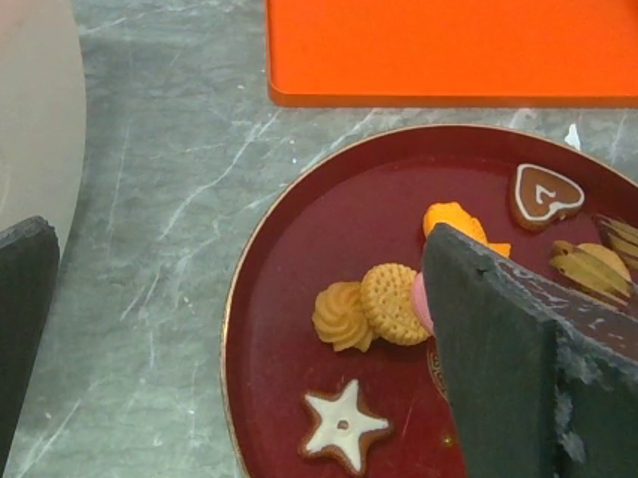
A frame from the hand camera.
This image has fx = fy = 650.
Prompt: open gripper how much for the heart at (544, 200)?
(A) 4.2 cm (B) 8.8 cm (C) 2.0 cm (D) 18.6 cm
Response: A

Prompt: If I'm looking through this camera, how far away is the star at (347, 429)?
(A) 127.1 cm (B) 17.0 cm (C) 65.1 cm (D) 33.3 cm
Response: D

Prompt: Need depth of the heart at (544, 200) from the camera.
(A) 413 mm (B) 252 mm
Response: A

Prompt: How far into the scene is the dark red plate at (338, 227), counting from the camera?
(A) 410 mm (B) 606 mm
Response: A

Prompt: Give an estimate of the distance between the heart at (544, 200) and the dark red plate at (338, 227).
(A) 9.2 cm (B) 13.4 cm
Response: B

